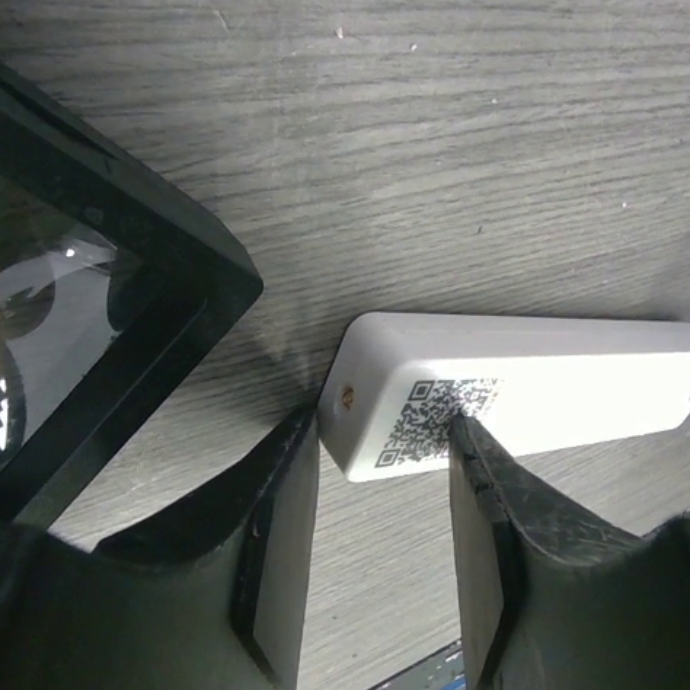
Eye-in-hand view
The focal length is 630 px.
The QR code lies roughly 1.6 centimetres from the fingertips.
